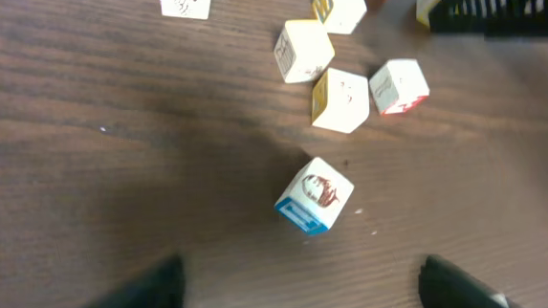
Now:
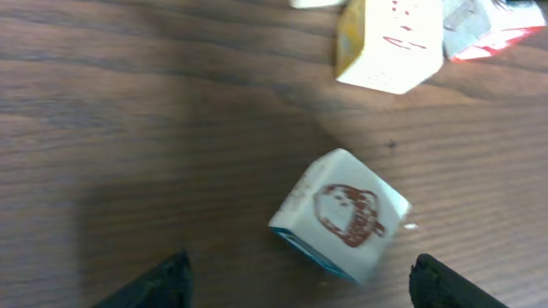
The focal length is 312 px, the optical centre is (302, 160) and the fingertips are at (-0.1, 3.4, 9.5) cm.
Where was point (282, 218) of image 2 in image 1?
[284, 195]
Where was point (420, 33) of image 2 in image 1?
[357, 98]
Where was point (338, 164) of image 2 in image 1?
[315, 164]
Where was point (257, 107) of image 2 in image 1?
[264, 139]
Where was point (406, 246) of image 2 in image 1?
[357, 223]
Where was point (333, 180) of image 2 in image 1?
[312, 172]
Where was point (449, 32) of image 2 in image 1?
[378, 97]
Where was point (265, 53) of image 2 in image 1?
[269, 108]
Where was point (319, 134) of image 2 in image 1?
[302, 155]
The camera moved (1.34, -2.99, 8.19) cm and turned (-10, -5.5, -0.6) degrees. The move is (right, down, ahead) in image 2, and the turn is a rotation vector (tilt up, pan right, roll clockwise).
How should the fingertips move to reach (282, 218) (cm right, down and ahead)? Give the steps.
Match in image 1: (284, 195)
Lens distortion: small
Without the rotation = (284, 195) rotated by (10, 5.5, 0.6) degrees = (314, 140)
Disparity in y = 140 - 218 = -78 px
Pixels from centre = 140 - 160 = -20 px
Depth = (focal length * move down - pixels from centre * move ahead) / disparity = (312 * (-2.99) - (-20) * 8.19) / (-78) = (-932.88 - (-163.8)) / (-78) = -769.08 / (-78) = 9.9 cm
Right of the camera = (x - centre x) * depth / focal length = (282 - 302) * 9.9 / 312 = -0.6 cm
Down from the camera = (y - centre y) * depth / focal length = (218 - 160) * 9.9 / 312 = 1.8 cm
From the fingertips = (right, down, depth) - fingertips = (-0.6, 1.8, 9.9) - (-0.1, 3.4, 9.5) = (-0.5, -1.6, 0.4) cm
Between the fingers? maybe
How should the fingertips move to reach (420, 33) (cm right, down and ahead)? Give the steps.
Match in image 1: (357, 98)
Lens distortion: small
Without the rotation = (357, 98) rotated by (10, 5.5, 0.6) degrees = (393, 37)
Disparity in x = 393 - 420 = -27 px
Pixels from centre = 393 - 302 = 91 px
Depth = (focal length * move right - pixels from centre * move ahead) / disparity = (312 * 1.34 - 91 * 8.19) / (-27) = (418.08 - 745.29) / (-27) = -327.21 / (-27) = 12.1 cm
Right of the camera = (x - centre x) * depth / focal length = (420 - 302) * 12.1 / 312 = 4.6 cm
Down from the camera = (y - centre y) * depth / focal length = (33 - 160) * 12.1 / 312 = -4.9 cm
From the fingertips = (right, down, depth) - fingertips = (4.6, -4.9, 12.1) - (-0.1, 3.4, 9.5) = (4.7, -8.3, 2.6) cm
Between the fingers? no
